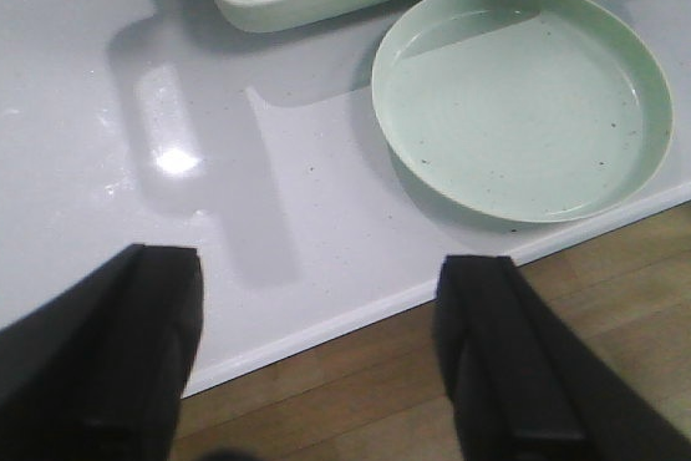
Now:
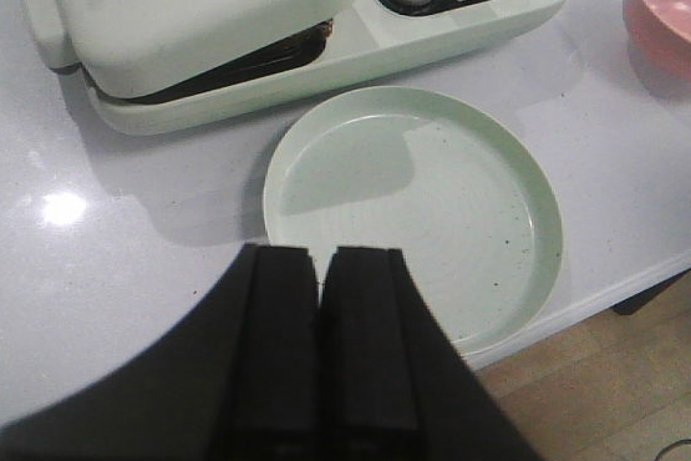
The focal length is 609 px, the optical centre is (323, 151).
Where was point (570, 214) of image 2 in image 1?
[682, 100]
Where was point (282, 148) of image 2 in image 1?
[387, 42]
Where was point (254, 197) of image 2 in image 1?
[363, 87]
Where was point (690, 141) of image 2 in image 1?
out of view
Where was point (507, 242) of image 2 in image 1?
[613, 125]
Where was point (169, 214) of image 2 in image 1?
[287, 104]
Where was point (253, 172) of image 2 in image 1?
[360, 67]
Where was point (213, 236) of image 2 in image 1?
[326, 122]
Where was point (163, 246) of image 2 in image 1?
[282, 130]
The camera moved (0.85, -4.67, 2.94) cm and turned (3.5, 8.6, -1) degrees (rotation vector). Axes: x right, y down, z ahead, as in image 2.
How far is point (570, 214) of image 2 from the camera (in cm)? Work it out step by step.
Match in image 1: (682, 100)
Lens distortion: small
With the camera's turn undone = (682, 100) rotated by (-3.5, -8.6, 1) degrees = (568, 145)
Shift in y = 145 - 214 = -69 px
Pixels from centre = 145 - 151 = -6 px
Depth = (focal length * move down - pixels from centre * move ahead) / shift = (609 * (-4.67) - (-6) * 2.94) / (-69) = (-2844.03 - (-17.64)) / (-69) = -2826.39 / (-69) = 41.0 cm
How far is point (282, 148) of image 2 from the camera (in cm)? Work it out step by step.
Match in image 1: (387, 42)
Lens distortion: small
With the camera's turn undone = (387, 42) rotated by (-3.5, -8.6, 1) degrees = (297, 81)
Shift in y = 81 - 148 = -67 px
Pixels from centre = 81 - 151 = -70 px
Depth = (focal length * move down - pixels from centre * move ahead) / shift = (609 * (-4.67) - (-70) * 2.94) / (-67) = (-2844.03 - (-205.8)) / (-67) = -2638.23 / (-67) = 39.4 cm
